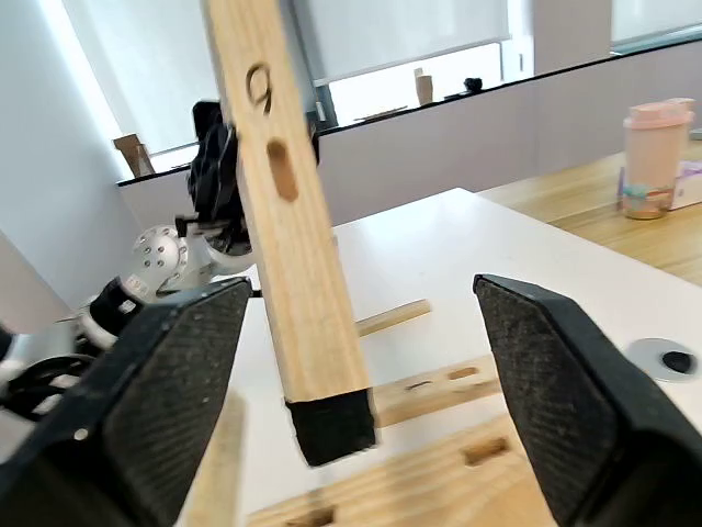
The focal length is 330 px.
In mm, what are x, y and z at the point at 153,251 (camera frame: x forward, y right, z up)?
(315, -192, 23)

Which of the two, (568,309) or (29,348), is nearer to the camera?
(568,309)

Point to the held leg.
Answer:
[289,220]

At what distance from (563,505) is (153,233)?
1.188 ft

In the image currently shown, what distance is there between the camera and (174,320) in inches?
2.58

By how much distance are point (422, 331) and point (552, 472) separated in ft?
1.25

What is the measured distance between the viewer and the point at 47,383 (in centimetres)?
29.3

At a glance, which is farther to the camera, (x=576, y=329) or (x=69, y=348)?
(x=69, y=348)

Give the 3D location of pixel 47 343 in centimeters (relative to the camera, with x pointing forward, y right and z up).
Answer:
(31.0, -28.9, -6.2)

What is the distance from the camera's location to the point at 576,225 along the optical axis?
0.62 m

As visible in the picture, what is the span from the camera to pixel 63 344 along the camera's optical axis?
0.31 m

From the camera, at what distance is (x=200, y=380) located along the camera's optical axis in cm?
7.2

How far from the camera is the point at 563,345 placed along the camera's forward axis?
0.06 meters

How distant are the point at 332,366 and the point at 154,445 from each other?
0.06 metres

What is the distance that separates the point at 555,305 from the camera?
2.65 inches

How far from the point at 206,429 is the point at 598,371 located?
0.08m

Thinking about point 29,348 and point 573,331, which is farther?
point 29,348

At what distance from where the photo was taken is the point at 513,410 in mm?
80
